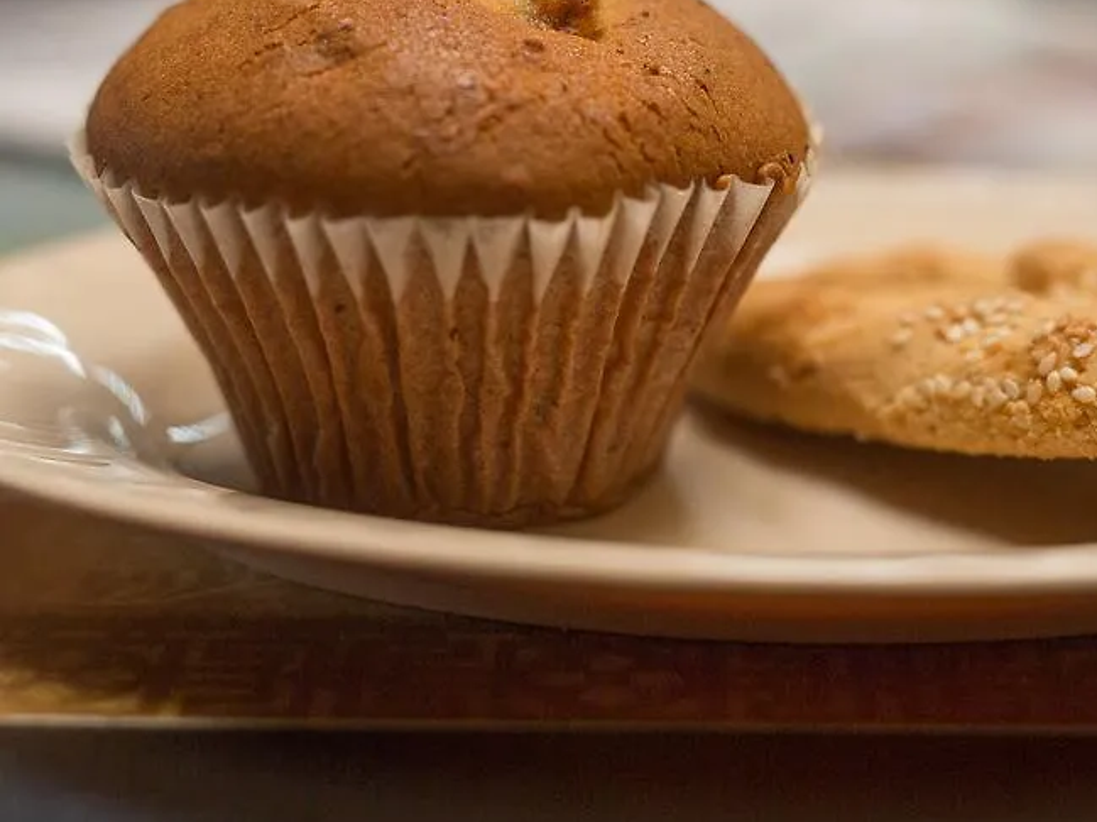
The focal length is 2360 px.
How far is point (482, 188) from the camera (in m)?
0.227
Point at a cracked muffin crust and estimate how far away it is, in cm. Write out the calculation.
Position in the image: (442, 87)
Opposite edges: (102, 87), (786, 87)
Size in pixels = 786 - 102 = 684 px
Actual size ≈ 6.8 cm
Distance from the camera = focal length * actual size / size in pixels = 2360 * 6.8 / 684 = 23.5 cm
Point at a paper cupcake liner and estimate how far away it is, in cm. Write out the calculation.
Position in the image: (453, 342)
Opposite edges: (195, 337), (727, 312)
Size in pixels = sqrt((727 - 195)^2 + (337 - 312)^2) = 533 px
Actual size ≈ 5.6 cm
Distance from the camera = focal length * actual size / size in pixels = 2360 * 5.6 / 533 = 24.8 cm
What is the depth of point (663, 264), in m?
0.244
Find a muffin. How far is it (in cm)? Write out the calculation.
Position in the image: (447, 215)
Opposite edges: (81, 169), (766, 246)
Size in pixels = sqrt((766 - 81)^2 + (246 - 169)^2) = 689 px
Actual size ≈ 7.0 cm
Distance from the camera = focal length * actual size / size in pixels = 2360 * 7.0 / 689 = 24.0 cm
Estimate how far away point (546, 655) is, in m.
0.234
